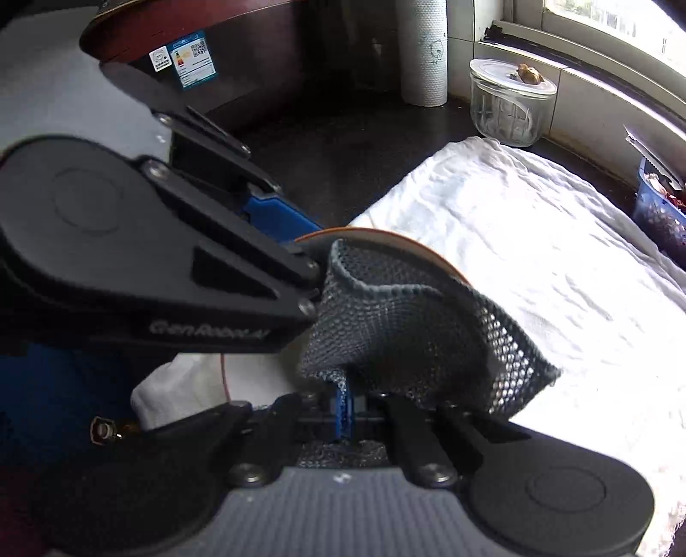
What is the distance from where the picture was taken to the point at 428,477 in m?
0.052

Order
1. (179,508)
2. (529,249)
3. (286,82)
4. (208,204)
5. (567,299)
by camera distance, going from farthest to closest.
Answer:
(286,82) → (529,249) → (567,299) → (208,204) → (179,508)

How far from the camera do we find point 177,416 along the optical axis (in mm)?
179

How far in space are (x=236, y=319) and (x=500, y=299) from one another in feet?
0.583

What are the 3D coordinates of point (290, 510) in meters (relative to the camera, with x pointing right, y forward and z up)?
(-0.009, 0.044, -0.034)

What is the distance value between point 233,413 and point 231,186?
0.278ft

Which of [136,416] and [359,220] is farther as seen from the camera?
[359,220]

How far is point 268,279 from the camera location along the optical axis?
8.8cm

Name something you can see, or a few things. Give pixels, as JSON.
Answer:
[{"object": "dark grey mesh dishcloth", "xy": [399, 334]}]

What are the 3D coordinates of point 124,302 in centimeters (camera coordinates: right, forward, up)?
(-3.9, 4.7, 0.0)

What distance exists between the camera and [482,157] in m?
0.279

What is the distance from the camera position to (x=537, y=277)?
19.8 centimetres

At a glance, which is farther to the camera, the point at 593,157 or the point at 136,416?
the point at 593,157

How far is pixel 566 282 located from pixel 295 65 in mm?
422

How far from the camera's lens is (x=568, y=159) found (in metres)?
0.276

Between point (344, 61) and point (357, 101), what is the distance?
10.3 centimetres

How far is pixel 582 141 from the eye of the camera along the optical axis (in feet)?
0.886

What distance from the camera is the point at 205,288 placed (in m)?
0.065
